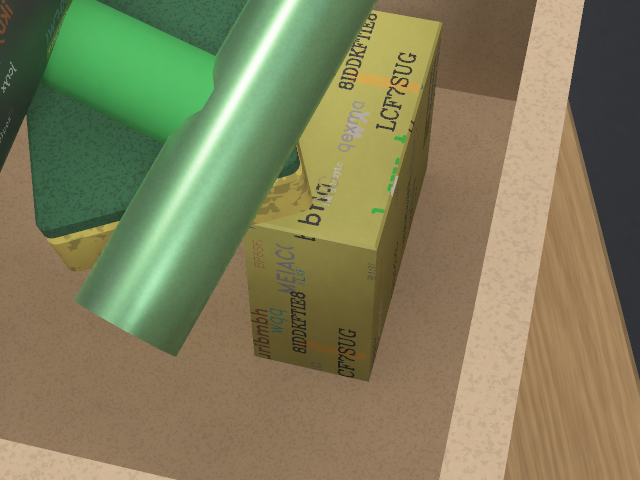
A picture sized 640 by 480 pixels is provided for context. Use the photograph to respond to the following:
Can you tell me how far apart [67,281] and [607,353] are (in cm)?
17.5

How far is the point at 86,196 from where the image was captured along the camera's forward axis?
29.1cm

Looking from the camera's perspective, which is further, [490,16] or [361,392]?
[490,16]

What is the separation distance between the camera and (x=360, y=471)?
342 mm

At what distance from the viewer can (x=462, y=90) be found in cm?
43.2

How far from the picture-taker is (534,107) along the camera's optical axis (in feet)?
0.659

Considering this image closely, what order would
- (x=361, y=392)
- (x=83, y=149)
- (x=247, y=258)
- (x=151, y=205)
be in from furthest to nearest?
(x=361, y=392) → (x=247, y=258) → (x=83, y=149) → (x=151, y=205)

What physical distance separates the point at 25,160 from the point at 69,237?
0.128 meters

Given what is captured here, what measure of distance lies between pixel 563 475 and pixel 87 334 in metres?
0.152

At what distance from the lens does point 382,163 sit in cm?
32.1

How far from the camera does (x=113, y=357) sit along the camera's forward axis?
1.198 ft

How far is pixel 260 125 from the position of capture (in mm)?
266

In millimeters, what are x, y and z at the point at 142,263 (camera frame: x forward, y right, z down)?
(261, -39, 5)

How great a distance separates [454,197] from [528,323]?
23.0 centimetres

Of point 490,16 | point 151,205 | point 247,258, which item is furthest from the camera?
point 490,16

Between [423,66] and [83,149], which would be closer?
[83,149]

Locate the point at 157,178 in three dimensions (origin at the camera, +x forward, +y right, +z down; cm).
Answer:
(26.7, -3.7, -1.4)

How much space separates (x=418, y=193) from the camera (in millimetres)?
397

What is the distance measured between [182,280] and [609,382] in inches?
6.32

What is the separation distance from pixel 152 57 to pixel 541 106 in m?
0.108

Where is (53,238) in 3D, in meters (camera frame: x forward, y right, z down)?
(0.295, -0.067, 0.000)

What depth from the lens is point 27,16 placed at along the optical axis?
0.845 ft
